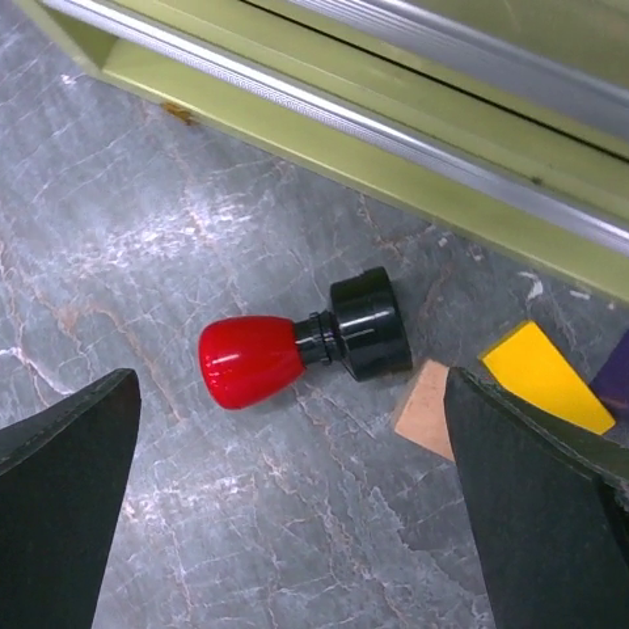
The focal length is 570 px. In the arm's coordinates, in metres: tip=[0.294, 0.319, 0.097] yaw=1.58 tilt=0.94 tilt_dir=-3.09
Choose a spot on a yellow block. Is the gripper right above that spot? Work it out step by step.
Yellow block: pixel (526, 363)
Going straight down, the gripper lands at: (303, 369)
Error right in the picture ≈ 0.085 m
Error up in the picture ≈ 0.002 m
Picture right, in the arm's axes = (cos(yaw), sin(yaw)) = (cos(1.58), sin(1.58)) = (-0.009, 1.000)
Picture up, in the arm's axes = (-sin(yaw), cos(yaw)) = (-1.000, -0.009)
Move = error right · picture right + error up · picture up = 0.085 · (-0.009, 1.000) + 0.002 · (-1.000, -0.009) = (-0.003, 0.085) m
New position = tip + move = (0.294, 0.319) + (-0.003, 0.085) = (0.291, 0.404) m
Length of the move = √((-0.003)² + 0.085²) = 0.085 m
Lined up (within 0.02 m)? 0.085 ≥ 0.02, so no
